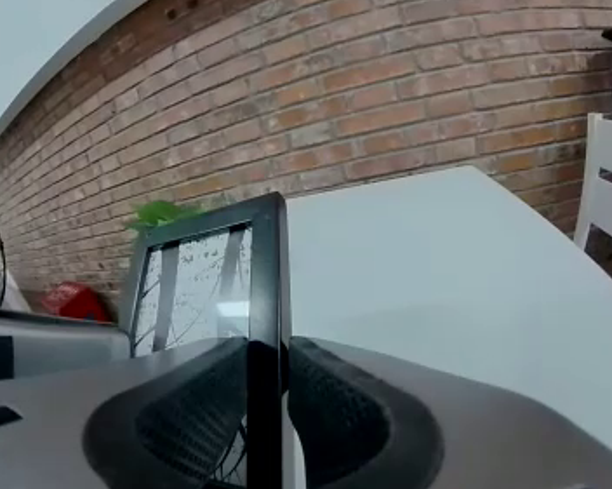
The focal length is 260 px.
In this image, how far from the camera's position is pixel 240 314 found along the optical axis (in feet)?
0.41

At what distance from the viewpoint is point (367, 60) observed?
0.56 m

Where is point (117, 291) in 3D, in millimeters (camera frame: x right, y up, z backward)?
(-932, -260, -1119)

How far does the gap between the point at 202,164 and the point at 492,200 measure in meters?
0.74

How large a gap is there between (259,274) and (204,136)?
0.72 m

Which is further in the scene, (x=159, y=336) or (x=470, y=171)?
(x=470, y=171)

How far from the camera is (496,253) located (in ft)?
1.01

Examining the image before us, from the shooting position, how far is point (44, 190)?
924mm

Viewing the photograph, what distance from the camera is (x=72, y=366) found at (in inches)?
3.25

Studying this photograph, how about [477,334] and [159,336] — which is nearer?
[159,336]

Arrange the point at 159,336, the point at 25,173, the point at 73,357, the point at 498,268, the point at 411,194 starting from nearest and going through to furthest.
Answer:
the point at 73,357 → the point at 159,336 → the point at 498,268 → the point at 411,194 → the point at 25,173

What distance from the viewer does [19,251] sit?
123.7cm

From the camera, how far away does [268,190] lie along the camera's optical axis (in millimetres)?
754

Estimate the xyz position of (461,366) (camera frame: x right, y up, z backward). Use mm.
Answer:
(130, -102, -203)

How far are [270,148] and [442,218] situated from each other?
47.8cm

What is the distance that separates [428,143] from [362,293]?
50.4 cm

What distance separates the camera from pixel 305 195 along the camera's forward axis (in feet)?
2.44

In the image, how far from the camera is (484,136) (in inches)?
23.60

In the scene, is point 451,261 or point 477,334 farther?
point 451,261

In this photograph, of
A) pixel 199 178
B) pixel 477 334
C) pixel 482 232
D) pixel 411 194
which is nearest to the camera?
pixel 477 334

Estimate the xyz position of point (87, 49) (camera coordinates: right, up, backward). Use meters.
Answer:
(-0.753, 0.681, -0.582)

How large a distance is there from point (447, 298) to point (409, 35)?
2.000 ft

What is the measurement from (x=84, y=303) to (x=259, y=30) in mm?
1438
